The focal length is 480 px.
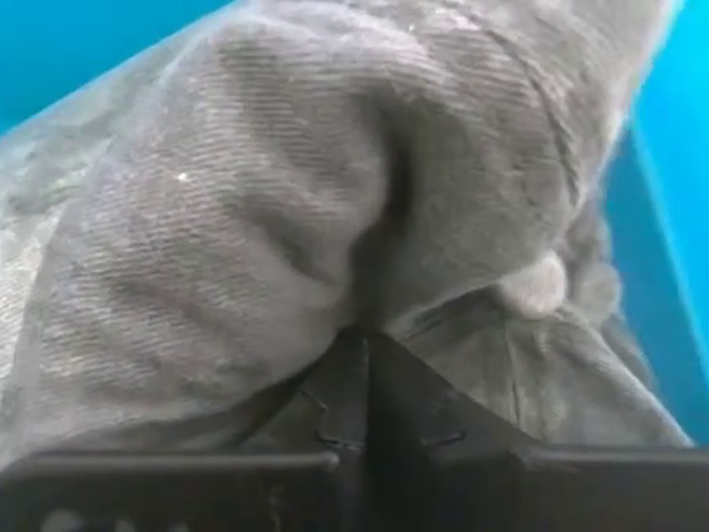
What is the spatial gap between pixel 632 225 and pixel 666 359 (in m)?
0.047

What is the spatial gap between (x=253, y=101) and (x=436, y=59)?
0.099 ft

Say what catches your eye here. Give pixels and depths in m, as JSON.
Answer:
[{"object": "hat", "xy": [293, 222], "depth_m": 0.081}]

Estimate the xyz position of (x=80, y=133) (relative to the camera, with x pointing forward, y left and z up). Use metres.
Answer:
(0.099, 0.059, 0.028)

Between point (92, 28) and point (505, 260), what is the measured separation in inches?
5.20

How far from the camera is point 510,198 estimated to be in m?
0.088

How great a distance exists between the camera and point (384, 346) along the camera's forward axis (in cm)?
9.5

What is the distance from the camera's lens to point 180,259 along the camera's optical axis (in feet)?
0.248

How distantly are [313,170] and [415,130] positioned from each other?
0.018m

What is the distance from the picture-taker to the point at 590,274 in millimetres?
153

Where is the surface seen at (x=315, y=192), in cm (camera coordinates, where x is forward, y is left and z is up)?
(8.1, 0.7, 1.2)

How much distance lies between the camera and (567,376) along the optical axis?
0.130 metres

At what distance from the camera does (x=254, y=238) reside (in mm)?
80

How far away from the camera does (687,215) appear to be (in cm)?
16.8

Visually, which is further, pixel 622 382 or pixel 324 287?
pixel 622 382

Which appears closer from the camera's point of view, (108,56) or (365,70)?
(365,70)

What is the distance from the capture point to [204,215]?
0.249ft
